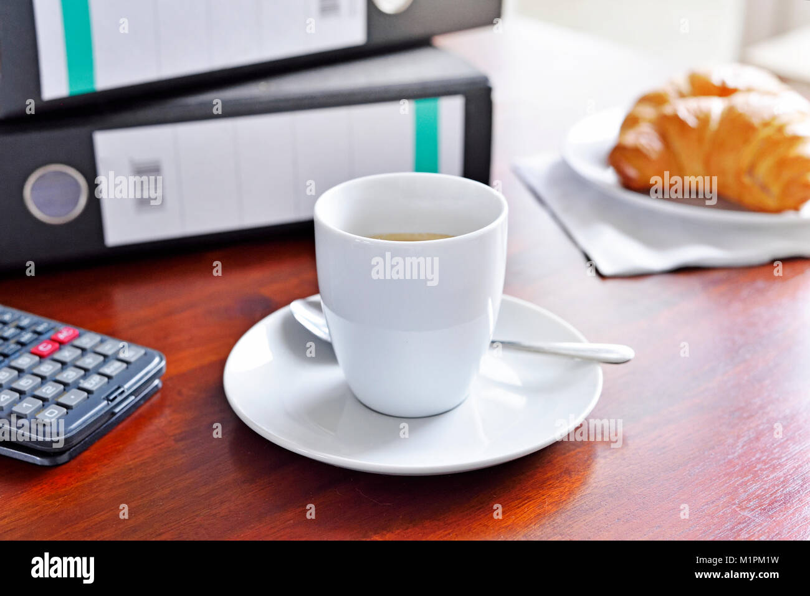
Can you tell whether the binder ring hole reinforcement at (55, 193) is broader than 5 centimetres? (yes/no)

No

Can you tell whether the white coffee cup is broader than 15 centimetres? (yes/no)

No

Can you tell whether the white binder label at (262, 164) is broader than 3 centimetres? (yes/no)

Yes

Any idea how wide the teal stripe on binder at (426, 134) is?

Just about 1.3 centimetres.

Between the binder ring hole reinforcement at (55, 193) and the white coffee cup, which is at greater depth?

The binder ring hole reinforcement is more distant.

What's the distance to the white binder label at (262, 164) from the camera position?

The camera is 62.0 centimetres from the white binder label at (262, 164).

